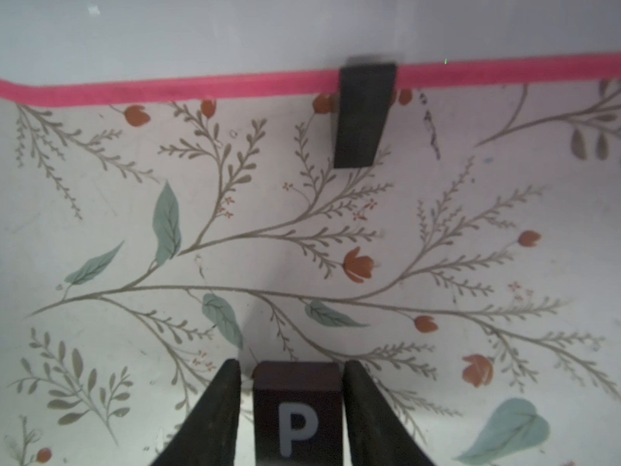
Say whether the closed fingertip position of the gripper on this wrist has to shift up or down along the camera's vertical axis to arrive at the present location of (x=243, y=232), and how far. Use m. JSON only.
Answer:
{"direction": "up", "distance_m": 0.050}

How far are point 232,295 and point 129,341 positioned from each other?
0.153 feet

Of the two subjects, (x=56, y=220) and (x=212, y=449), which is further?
(x=56, y=220)

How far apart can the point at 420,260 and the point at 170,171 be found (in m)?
0.097

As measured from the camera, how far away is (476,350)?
3.93 inches

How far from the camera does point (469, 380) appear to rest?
101 mm

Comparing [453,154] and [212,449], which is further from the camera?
[453,154]

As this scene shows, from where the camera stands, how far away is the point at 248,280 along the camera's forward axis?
98mm

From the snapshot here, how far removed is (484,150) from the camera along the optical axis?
0.308 feet

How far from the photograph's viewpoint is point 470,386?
0.101 meters

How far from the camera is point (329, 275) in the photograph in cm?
9.8

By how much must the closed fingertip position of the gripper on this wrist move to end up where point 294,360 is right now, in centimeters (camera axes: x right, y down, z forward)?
(0.0, -0.4, 0.5)

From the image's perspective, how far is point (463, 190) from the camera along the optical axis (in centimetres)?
9.5

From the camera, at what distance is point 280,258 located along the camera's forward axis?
0.319 feet

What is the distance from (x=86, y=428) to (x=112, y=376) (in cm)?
2.5

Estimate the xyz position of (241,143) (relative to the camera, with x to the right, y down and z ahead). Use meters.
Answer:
(-0.025, -0.031, 0.094)

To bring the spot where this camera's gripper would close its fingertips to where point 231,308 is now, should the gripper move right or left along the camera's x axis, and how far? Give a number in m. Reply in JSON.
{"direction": "left", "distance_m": 0.024}

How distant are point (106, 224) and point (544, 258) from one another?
0.161 metres

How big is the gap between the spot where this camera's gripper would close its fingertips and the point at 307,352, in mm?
10

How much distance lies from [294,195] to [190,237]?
1.67 inches

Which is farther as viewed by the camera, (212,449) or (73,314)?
(73,314)

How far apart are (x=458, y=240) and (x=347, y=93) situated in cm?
6.4

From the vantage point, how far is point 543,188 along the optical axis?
95 millimetres

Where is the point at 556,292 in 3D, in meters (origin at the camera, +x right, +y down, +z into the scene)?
(0.085, 0.019, 0.098)

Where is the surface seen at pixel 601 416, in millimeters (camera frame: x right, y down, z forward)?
(103, 61, 101)
